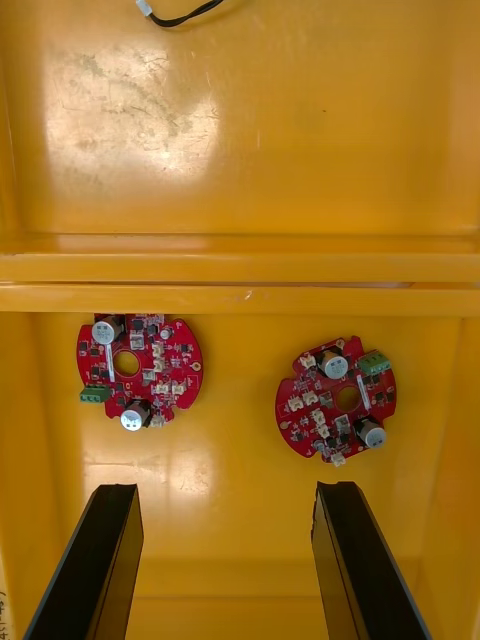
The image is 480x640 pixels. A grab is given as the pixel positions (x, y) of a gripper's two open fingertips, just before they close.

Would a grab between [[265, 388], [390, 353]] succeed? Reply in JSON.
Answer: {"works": true}

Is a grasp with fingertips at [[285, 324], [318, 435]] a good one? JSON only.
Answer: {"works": false, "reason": "finger_hits_object"}

